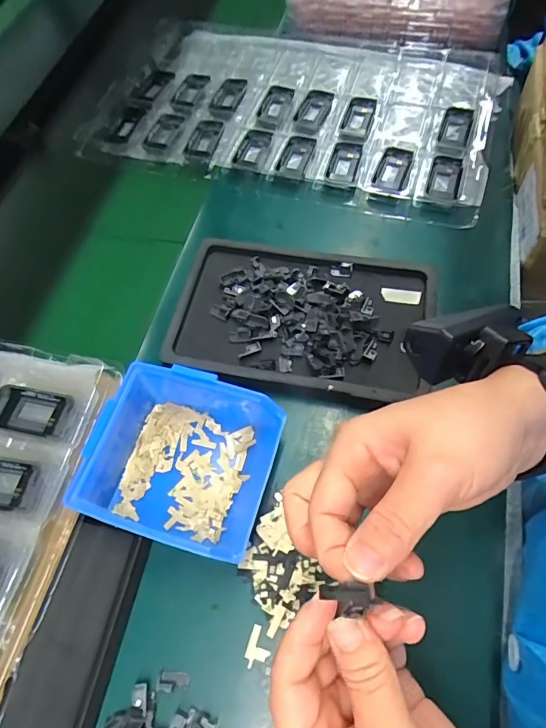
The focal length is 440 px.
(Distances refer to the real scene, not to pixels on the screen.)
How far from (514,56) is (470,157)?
2.028ft

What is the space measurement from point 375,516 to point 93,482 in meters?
0.230

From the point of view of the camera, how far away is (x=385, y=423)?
197mm

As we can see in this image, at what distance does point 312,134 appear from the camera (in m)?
0.565

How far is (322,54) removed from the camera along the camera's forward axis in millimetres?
632

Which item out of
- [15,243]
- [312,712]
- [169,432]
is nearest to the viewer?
[312,712]

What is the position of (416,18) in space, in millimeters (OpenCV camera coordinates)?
(197, -472, 607)

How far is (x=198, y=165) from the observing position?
0.545 m

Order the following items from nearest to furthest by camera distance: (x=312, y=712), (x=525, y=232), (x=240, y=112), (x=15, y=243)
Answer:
(x=312, y=712), (x=525, y=232), (x=240, y=112), (x=15, y=243)

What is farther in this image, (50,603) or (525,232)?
(525,232)

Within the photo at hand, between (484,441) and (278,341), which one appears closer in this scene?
(484,441)

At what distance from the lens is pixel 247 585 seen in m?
0.343

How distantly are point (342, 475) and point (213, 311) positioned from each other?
0.283m

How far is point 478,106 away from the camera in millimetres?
570

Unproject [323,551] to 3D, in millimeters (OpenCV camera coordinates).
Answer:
(21, 80, 189)

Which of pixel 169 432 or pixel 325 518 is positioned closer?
pixel 325 518

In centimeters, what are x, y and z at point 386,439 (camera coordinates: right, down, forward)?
(5.0, 3.3, 19.5)

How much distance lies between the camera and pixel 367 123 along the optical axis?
0.572 meters

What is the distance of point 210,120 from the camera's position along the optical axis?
58.1cm

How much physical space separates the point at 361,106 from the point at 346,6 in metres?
0.143

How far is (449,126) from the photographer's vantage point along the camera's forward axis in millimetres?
572

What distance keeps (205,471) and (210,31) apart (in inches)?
25.77

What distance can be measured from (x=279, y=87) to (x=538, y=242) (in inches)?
15.52
